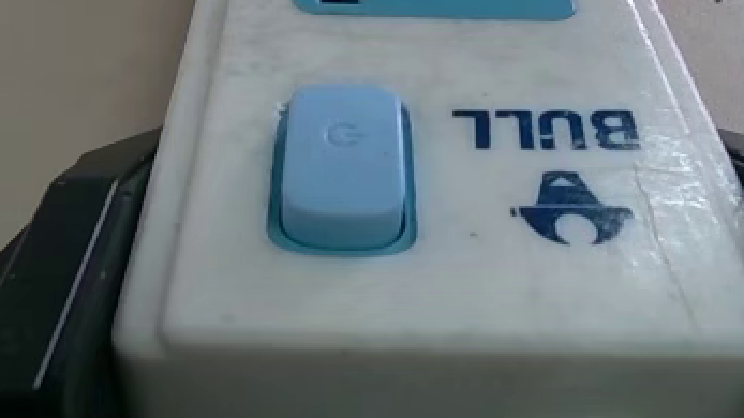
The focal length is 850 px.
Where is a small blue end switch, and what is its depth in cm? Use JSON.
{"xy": [344, 178], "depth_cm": 7.2}
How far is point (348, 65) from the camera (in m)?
0.089
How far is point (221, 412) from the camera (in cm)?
6.9
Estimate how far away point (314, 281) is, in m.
0.068
